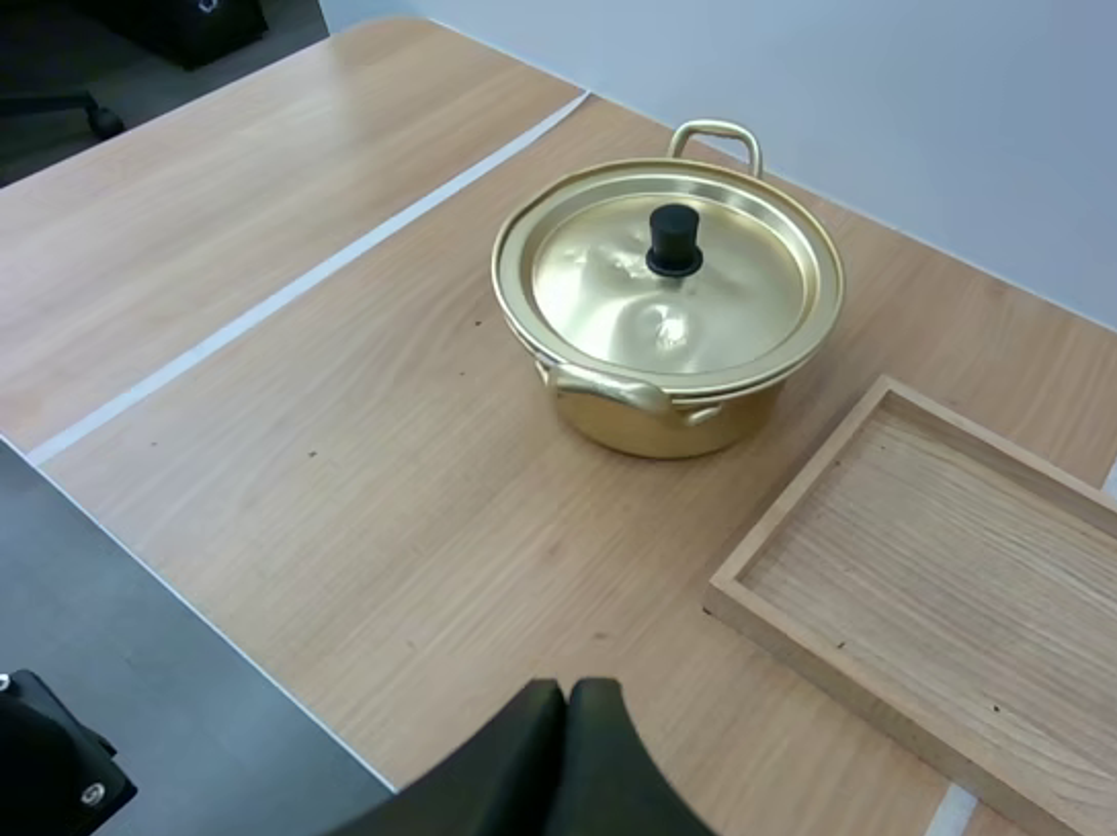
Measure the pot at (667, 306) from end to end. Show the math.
Real size ≈ 16.7 cm
Opposite edges: (602, 164), (753, 430)
Size in pixels = √((753 − 602)² + (430 − 164)²) = 306 px
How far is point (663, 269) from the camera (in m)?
0.38
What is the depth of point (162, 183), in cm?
52.5
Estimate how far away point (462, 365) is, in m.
0.44
